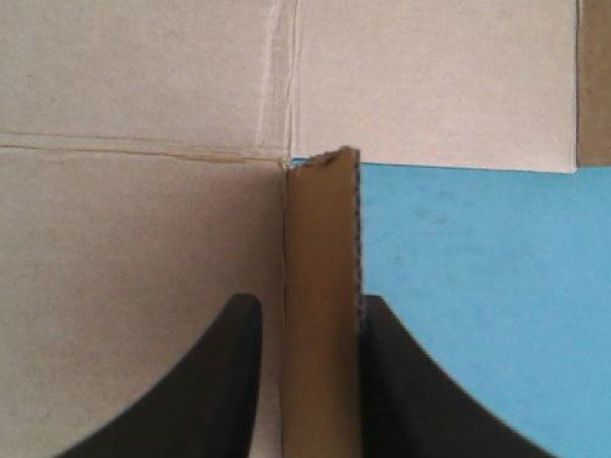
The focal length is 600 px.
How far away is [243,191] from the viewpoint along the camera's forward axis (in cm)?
19.2

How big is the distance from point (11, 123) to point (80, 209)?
3.2cm

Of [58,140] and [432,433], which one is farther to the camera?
[58,140]

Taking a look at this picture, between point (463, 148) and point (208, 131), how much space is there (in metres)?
0.09

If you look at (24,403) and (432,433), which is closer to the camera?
(432,433)

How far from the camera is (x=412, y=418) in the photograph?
0.259 ft

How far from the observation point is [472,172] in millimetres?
211

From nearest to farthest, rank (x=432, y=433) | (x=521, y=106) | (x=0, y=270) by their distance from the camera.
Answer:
(x=432, y=433), (x=0, y=270), (x=521, y=106)

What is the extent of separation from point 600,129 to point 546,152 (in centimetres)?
2.1

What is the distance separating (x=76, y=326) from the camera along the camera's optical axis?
18.3 centimetres

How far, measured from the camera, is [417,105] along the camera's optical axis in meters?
0.20

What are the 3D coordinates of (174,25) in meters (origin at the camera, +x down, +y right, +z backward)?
(-0.064, -0.041, -0.184)

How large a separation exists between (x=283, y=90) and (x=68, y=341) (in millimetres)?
102

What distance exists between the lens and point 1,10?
0.17 m

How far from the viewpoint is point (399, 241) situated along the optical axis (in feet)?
0.68

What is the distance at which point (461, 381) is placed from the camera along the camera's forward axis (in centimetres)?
21.3

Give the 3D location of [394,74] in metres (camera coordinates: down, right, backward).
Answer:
(-0.053, 0.030, -0.202)

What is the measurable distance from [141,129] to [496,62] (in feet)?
0.41

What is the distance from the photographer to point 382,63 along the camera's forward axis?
0.20 metres

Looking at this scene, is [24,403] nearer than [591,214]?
Yes

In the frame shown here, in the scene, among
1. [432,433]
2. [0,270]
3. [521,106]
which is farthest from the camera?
[521,106]

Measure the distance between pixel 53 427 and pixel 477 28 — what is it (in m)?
0.19

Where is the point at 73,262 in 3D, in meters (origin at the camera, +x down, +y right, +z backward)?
(0.010, -0.070, -0.181)
